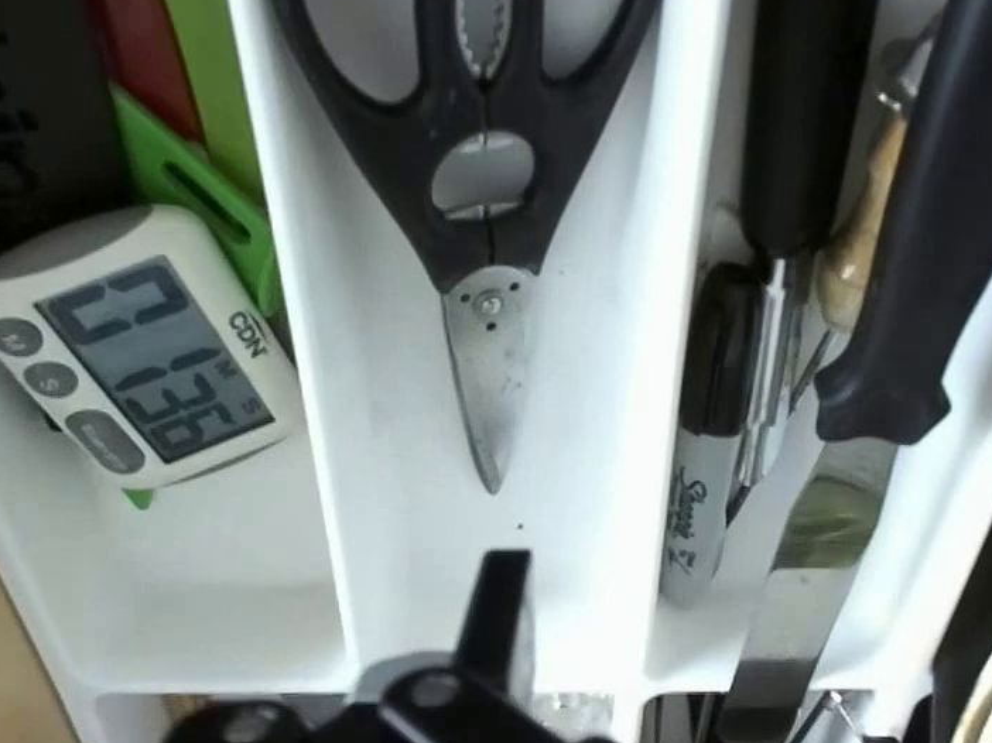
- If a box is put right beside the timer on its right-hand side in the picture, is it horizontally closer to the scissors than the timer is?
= yes
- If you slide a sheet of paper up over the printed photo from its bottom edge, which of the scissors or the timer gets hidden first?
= the timer
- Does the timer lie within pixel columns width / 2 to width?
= no
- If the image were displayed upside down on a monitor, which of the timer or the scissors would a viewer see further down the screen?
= the scissors
